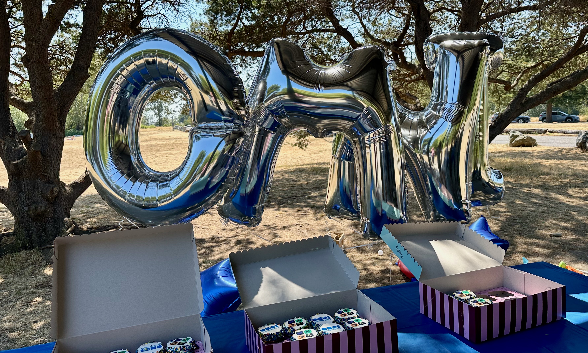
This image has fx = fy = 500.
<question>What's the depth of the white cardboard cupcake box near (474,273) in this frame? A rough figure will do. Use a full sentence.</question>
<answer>The depth of the white cardboard cupcake box near (474,273) is 5 ft.</answer>
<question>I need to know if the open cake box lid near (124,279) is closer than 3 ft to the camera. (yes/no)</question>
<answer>No.</answer>
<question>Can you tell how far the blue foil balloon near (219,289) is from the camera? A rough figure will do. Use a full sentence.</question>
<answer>In this image, the depth of the blue foil balloon near (219,289) is roughly 6 ft.</answer>
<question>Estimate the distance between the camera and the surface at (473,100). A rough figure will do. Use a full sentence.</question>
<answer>From where the picture was taken, the surface at (473,100) is about 4 ft away.</answer>
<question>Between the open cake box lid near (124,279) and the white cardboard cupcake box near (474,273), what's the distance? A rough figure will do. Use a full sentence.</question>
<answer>distance from the open cake box lid near (124,279) to the white cardboard cupcake box near (474,273) is roughly 3 ft</answer>
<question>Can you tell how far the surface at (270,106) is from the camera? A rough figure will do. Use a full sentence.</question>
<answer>From where the picture was taken, the surface at (270,106) is about 4 ft away.</answer>
